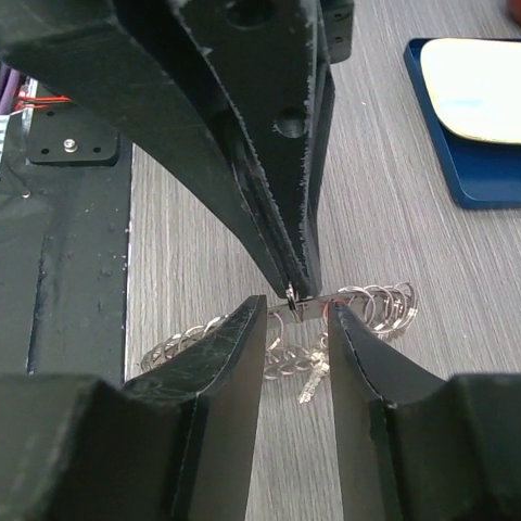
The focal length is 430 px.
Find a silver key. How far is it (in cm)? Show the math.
Pixel: (320, 373)
Edge pixels: (309, 401), (323, 352)
Size in pixels = sqrt((323 - 309)^2 + (401 - 352)^2) = 51 px
Real size ≈ 3.4 cm
Distance from the camera = focal length * real size / size in pixels = 430 * 3.4 / 51 = 28.7 cm
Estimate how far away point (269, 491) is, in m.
0.27
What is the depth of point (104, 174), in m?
0.35
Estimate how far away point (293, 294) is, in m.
0.15
